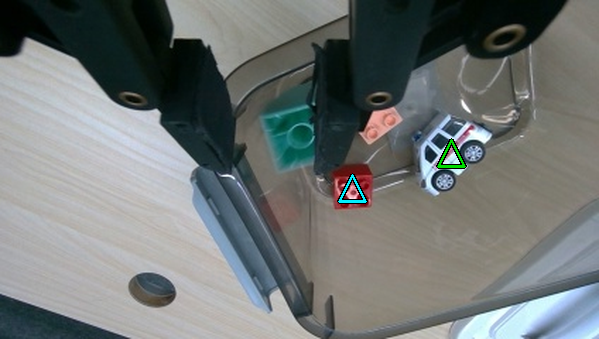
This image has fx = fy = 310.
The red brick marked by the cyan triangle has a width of 32 mm.
